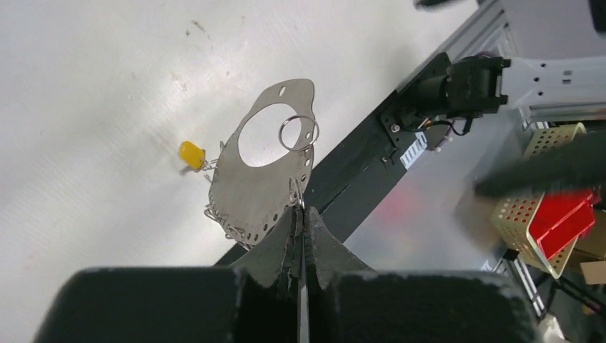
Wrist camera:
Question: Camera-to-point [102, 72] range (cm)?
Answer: 31.8

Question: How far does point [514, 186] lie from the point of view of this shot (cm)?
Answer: 10.9

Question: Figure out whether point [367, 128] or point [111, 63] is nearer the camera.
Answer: point [111, 63]

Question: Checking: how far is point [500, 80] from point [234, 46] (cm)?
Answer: 34.1

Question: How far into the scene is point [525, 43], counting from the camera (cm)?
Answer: 64.2

